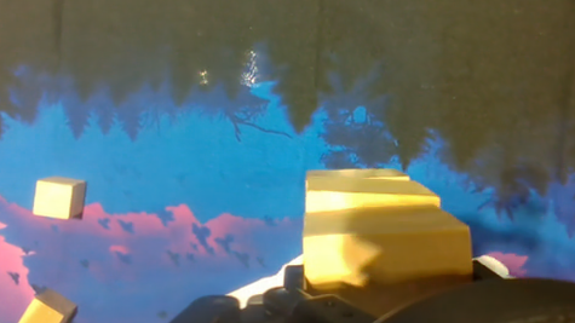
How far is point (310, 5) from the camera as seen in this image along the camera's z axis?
47.3cm

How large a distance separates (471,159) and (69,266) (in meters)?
0.367

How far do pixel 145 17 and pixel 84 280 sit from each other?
238 millimetres

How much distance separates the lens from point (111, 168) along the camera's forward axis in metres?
0.485

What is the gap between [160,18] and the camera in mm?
475

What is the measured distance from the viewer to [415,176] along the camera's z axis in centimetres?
48.1

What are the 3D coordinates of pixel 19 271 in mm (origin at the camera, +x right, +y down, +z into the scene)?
(-237, 98, 492)

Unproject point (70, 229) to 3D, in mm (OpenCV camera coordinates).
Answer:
(-192, 60, 489)

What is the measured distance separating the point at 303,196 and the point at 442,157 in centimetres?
12.7

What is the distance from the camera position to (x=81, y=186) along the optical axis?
476mm

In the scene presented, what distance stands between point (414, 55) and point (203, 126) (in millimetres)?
195

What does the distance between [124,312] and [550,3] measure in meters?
0.461

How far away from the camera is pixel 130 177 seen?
485 mm

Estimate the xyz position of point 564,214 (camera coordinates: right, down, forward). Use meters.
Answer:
(0.243, 0.047, 0.482)

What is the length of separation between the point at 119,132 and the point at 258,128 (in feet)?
0.402

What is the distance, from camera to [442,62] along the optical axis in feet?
1.558

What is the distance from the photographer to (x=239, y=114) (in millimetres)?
481

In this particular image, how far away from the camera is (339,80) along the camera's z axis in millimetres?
477
